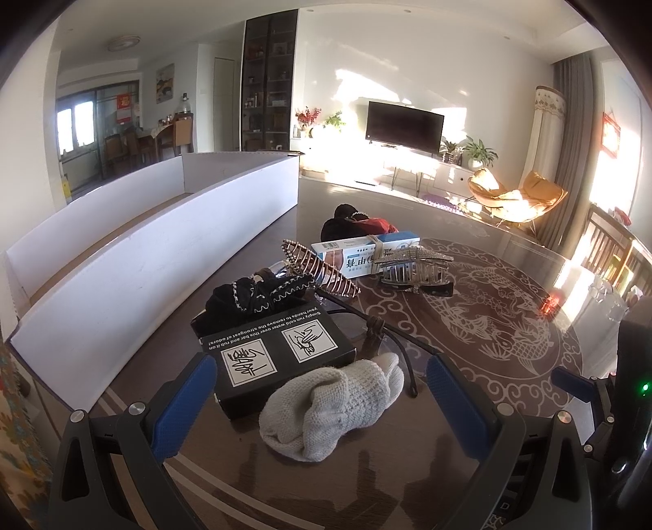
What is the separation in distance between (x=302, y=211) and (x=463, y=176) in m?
2.613

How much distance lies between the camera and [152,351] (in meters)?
0.186

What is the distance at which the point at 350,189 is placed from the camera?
591mm

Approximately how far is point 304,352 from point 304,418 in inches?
2.13

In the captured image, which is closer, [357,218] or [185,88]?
[357,218]

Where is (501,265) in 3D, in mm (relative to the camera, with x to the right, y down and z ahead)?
(320, -31, 356)

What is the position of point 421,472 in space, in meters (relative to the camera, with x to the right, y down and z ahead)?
(0.070, 0.128, 0.123)

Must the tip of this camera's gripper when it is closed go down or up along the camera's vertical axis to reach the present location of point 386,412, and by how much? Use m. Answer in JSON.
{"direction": "down", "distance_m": 0.061}

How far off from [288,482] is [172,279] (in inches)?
7.97

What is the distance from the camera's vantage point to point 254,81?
250.2 cm

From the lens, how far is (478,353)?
0.682 ft

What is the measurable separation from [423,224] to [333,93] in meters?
2.929

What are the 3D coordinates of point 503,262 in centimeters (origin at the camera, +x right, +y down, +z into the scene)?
(33.6, -3.7, 36.7)

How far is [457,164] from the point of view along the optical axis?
2.264 meters

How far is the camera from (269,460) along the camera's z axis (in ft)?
0.427

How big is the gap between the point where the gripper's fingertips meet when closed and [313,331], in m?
0.050

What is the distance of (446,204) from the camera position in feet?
7.341

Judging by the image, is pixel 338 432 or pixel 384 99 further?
pixel 384 99

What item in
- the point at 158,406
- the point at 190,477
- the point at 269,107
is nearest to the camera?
the point at 158,406

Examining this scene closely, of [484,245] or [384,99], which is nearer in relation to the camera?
[484,245]

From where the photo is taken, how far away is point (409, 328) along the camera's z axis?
9.18 inches

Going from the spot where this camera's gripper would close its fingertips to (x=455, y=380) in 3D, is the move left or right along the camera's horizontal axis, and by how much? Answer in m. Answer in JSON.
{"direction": "right", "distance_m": 0.053}

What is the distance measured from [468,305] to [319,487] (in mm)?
255

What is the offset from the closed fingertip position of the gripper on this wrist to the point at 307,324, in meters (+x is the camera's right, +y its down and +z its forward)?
(-0.008, -0.004, 0.055)

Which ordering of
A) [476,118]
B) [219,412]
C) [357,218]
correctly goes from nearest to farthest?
[219,412]
[357,218]
[476,118]

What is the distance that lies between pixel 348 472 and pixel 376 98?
3190mm

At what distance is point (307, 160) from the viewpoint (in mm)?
2856
